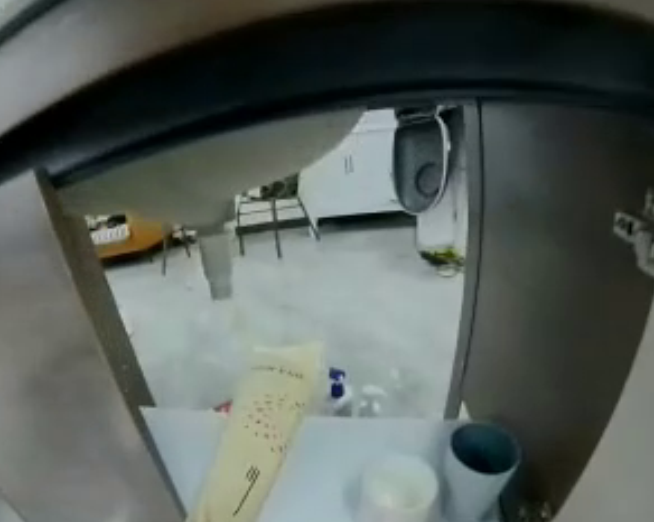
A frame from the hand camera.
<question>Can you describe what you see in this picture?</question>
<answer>I see a pale yellow tube or packet and two cup-like containers by a white surface, framed by grey panels, with a pale floor and white cabinets beyond.</answer>
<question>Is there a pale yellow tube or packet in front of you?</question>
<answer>Yes, a pale yellow tube or packet with small red marks is in front of you.</answer>
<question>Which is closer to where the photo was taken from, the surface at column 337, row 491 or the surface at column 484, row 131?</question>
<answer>surface at column 337, row 491</answer>
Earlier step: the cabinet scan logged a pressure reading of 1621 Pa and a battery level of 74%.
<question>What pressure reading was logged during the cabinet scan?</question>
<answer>The logged pressure reading was 1621 Pa.</answer>
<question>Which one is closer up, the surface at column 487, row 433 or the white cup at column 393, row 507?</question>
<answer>white cup at column 393, row 507</answer>
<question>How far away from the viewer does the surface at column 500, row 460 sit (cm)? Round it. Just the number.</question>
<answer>35</answer>
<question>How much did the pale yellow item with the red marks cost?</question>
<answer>I can't tell from the photo what it cost.</answer>
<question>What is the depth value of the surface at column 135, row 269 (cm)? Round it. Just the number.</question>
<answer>261</answer>
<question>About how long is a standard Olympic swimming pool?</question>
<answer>A standard Olympic swimming pool is 50 metres long.</answer>
